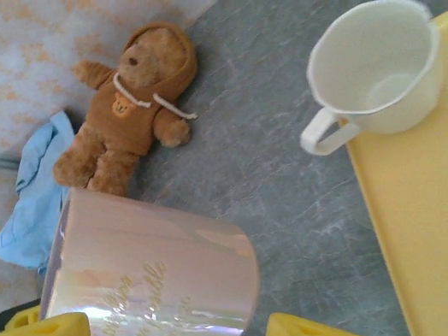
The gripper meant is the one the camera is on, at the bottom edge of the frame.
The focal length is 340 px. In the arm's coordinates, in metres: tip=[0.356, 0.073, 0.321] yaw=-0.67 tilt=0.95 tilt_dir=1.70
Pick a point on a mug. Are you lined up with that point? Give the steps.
Mug: pixel (153, 274)
Going straight down, the gripper lands at: (412, 275)
Gap right in the image ≈ -0.064 m
Gap up in the image ≈ 0.011 m
Image right, in the arm's axes = (cos(yaw), sin(yaw)) = (cos(-0.67), sin(-0.67)) = (0.784, -0.621)
Image up, in the arm's axes = (-sin(yaw), cos(yaw)) = (0.621, 0.784)
Move = gap right × image right + gap up × image up = -0.064 × (0.784, -0.621) + 0.011 × (0.621, 0.784) = (-0.043, 0.048) m
Target = tip + move = (0.356, 0.073) + (-0.043, 0.048) = (0.313, 0.121) m
Distance to move = √((-0.043)² + 0.048²) = 0.064 m
Lined up (within 0.02 m)? 0.064 ≥ 0.02, so no
